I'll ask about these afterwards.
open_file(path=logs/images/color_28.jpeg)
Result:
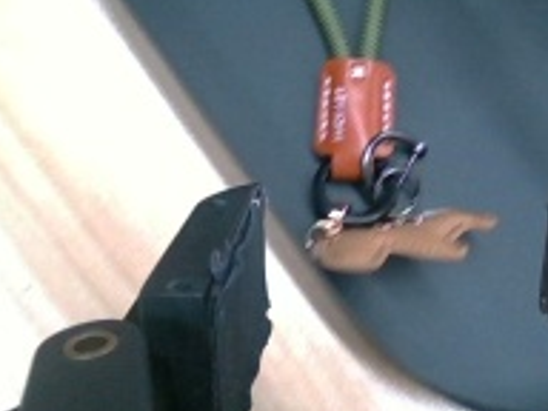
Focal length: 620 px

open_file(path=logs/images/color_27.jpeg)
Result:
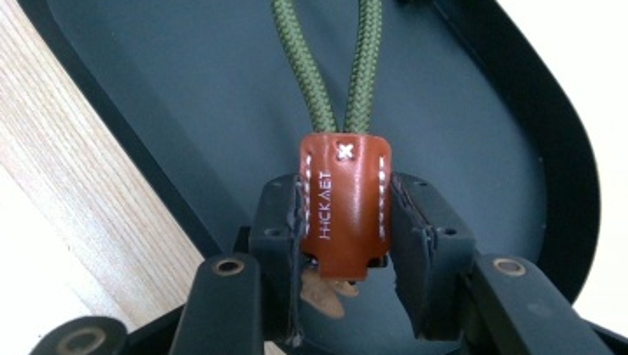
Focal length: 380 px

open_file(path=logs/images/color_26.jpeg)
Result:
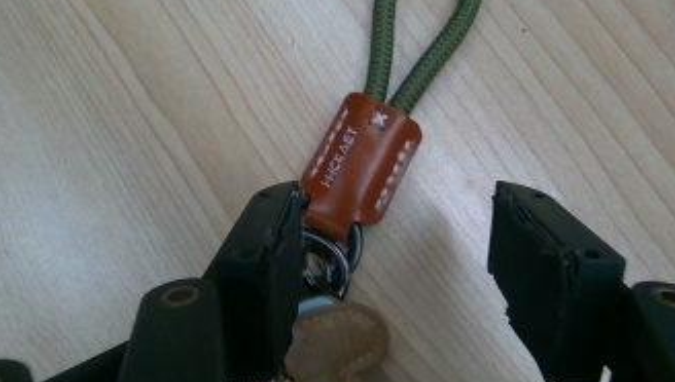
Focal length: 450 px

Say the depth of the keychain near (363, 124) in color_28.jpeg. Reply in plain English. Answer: Roughly 7.9 in from the viewpoint.
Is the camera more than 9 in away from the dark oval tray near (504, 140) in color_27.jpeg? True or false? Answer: False.
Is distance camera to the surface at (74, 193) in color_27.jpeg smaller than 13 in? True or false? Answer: True.
